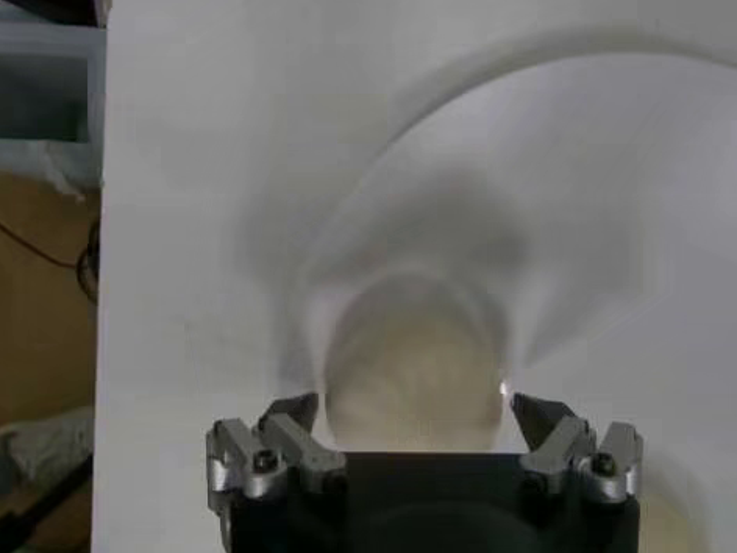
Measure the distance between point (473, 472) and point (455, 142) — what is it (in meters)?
0.144

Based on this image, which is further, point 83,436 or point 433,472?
point 83,436

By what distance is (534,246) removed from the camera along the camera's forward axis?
24.7 cm

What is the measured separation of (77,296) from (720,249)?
3.531ft

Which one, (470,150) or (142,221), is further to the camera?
(142,221)

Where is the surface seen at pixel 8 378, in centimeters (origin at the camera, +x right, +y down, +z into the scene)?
(-71.1, 20.3, 104.7)

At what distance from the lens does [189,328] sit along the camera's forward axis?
0.265m

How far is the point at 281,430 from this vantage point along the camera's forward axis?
17.2 cm

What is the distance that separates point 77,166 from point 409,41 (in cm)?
74.7

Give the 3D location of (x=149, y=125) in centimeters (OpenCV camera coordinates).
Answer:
(-10.9, -7.5, 26.5)

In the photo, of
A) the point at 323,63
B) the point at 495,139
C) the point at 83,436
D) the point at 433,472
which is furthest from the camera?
the point at 83,436

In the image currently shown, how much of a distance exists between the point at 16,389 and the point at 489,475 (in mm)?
1166

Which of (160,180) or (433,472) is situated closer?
(433,472)

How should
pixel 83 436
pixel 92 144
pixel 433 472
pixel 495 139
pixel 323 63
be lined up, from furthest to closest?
pixel 83 436
pixel 92 144
pixel 323 63
pixel 495 139
pixel 433 472

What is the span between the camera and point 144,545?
0.878 ft

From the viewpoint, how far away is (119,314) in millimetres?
267

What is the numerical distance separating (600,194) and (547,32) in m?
0.085

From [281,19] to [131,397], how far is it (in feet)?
0.669

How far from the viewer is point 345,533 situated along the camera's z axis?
131 mm

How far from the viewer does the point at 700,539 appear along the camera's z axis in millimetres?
244

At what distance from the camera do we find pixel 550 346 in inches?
9.86

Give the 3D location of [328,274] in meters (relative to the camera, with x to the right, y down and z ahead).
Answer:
(-0.018, -0.001, 0.239)

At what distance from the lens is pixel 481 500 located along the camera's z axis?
144 millimetres
